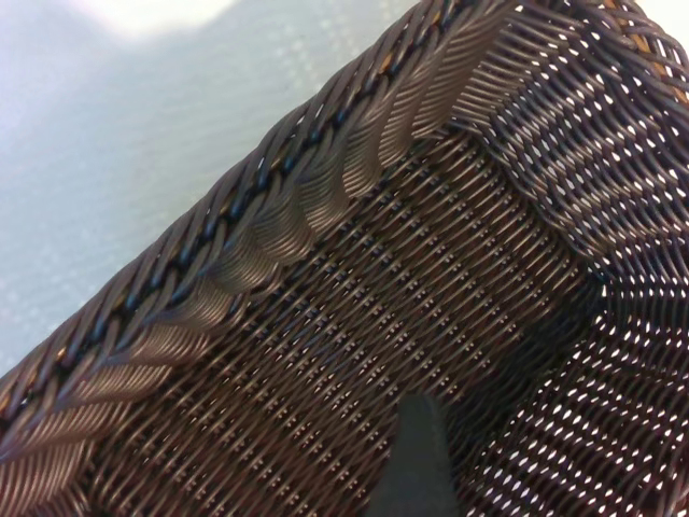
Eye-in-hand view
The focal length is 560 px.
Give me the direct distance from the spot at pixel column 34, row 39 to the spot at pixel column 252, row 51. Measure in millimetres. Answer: 93
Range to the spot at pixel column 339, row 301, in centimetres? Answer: 26.7
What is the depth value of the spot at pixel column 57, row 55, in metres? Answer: 0.244
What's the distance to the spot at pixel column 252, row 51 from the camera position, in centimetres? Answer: 26.7
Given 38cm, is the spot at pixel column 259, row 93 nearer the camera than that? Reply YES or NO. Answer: YES.
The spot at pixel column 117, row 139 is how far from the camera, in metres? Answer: 0.249
